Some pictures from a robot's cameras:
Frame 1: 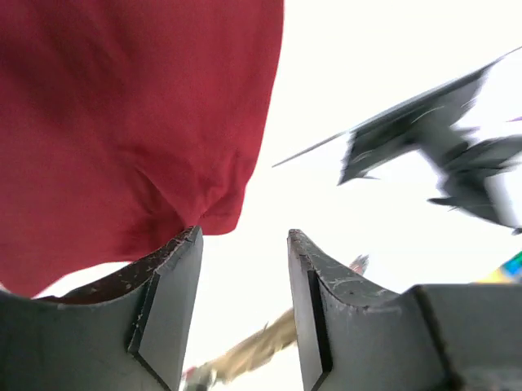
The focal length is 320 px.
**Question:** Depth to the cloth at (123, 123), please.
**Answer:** approx. 191 millimeters

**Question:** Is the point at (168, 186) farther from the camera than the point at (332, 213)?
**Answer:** no

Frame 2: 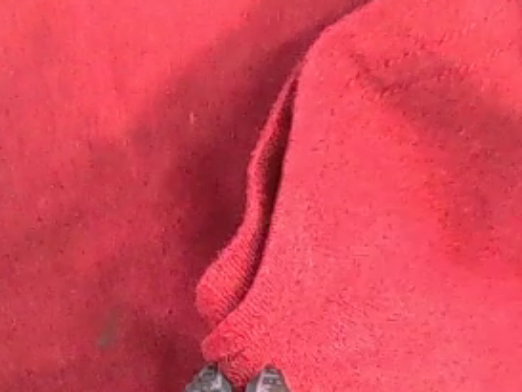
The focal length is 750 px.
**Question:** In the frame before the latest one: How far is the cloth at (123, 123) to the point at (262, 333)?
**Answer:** approx. 692 millimeters

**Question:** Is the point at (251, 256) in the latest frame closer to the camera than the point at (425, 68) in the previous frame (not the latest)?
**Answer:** yes

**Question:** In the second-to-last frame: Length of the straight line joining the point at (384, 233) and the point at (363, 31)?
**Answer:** approx. 531 millimeters

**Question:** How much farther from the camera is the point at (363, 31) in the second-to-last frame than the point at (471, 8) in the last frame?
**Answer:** 59 millimeters

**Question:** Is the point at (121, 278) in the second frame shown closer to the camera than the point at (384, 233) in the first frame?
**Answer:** yes

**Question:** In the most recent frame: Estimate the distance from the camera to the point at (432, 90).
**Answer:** approx. 172 millimeters

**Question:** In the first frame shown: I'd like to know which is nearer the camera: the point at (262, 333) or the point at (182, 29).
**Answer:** the point at (182, 29)

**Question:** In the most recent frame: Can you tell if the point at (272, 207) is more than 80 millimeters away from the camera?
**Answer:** yes

